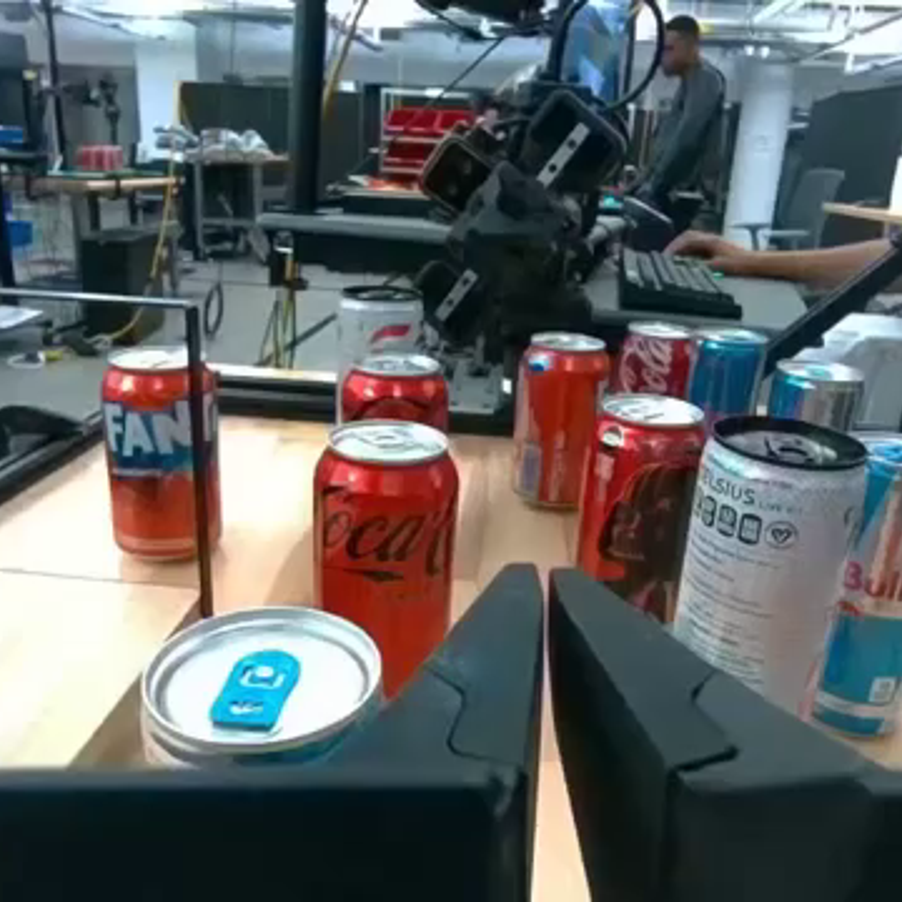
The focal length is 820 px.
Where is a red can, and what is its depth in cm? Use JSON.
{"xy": [389, 474], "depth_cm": 33.8}
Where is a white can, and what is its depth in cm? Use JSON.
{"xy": [777, 499], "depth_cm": 27.0}
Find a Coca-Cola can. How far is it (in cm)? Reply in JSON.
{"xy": [650, 424], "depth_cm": 41.1}
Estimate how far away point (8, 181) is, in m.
4.35
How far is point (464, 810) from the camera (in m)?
0.03
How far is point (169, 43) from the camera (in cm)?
489.4
